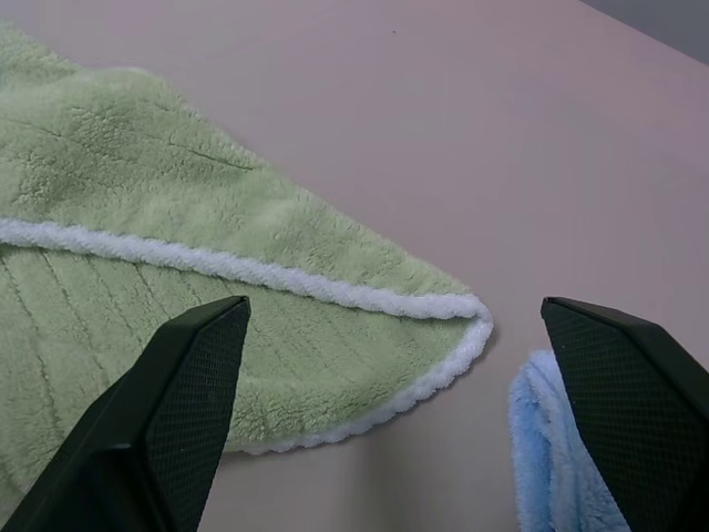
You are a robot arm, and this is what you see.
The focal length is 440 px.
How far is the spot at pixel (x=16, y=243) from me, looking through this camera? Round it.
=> 14 centimeters
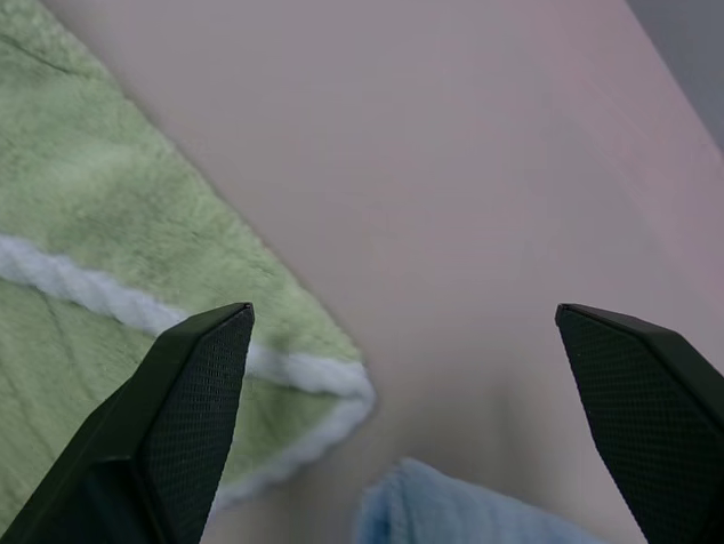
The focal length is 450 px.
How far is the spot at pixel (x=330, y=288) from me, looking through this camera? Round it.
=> 14 centimeters
